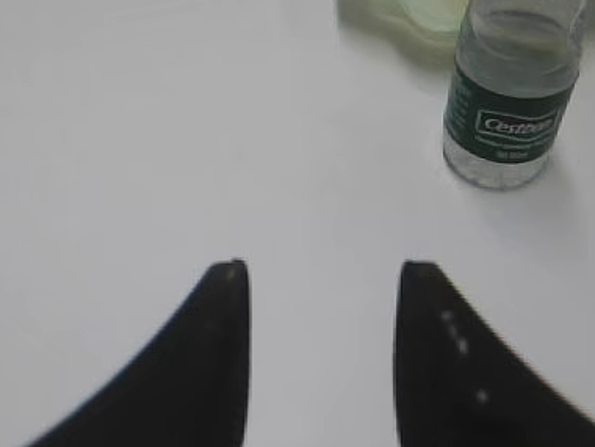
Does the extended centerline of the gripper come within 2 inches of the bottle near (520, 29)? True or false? False.
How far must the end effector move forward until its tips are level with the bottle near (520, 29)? 9.9 inches more.
